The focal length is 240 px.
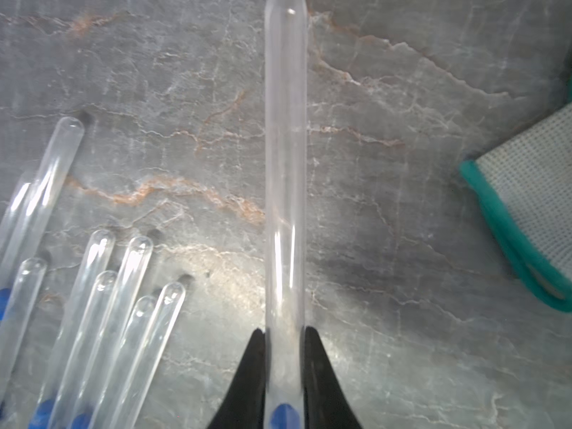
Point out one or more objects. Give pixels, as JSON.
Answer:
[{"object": "ninth tube", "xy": [285, 167]}]

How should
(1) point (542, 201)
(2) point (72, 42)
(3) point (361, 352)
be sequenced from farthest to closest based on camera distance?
(2) point (72, 42) → (3) point (361, 352) → (1) point (542, 201)

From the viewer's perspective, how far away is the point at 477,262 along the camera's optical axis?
4.60 inches

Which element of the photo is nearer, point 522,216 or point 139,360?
point 522,216

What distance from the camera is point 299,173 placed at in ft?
0.430

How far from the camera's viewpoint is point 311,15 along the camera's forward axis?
0.123 m

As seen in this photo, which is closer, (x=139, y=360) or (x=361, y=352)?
(x=361, y=352)

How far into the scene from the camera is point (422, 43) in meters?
0.113

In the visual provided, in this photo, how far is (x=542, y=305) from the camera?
0.113m

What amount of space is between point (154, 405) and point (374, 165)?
8.03 inches

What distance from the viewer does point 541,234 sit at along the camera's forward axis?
0.332 feet

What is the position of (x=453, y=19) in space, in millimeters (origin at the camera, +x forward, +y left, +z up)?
(110, -77, 84)

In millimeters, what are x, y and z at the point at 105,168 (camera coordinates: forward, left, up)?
(160, 123, 29)

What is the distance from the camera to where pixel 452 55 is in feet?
0.365

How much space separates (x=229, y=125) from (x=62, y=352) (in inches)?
8.14

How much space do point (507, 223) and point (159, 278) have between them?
7.40 inches

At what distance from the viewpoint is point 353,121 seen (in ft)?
0.404

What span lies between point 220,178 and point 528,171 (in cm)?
14.2
